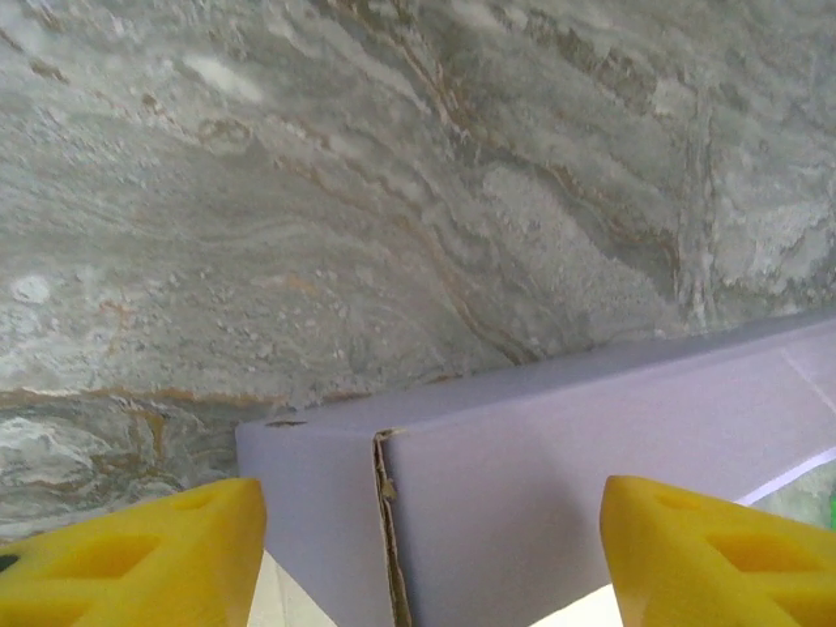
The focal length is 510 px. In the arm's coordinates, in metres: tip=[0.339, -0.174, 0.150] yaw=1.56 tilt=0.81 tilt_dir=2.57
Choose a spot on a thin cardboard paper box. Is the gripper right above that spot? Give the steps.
Thin cardboard paper box: at (436, 506)
Spot straight below the gripper: (431, 507)
Offset right in the picture ≈ -0.002 m
Offset up in the picture ≈ 0.001 m
Picture right, in the arm's axes = (cos(yaw), sin(yaw)) = (cos(1.56), sin(1.56)) = (0.011, 1.000)
Picture up, in the arm's axes = (-sin(yaw), cos(yaw)) = (-1.000, 0.011)
Move = offset right × picture right + offset up × picture up = -0.002 × (0.011, 1.000) + 0.001 × (-1.000, 0.011) = (-0.001, -0.002) m
New position = tip + move = (0.339, -0.174) + (-0.001, -0.002) = (0.338, -0.176) m
Length of the move = √((-0.001)² + (-0.002)²) = 0.002 m
Lined up (within 0.02 m)? 0.002 < 0.02, so yes
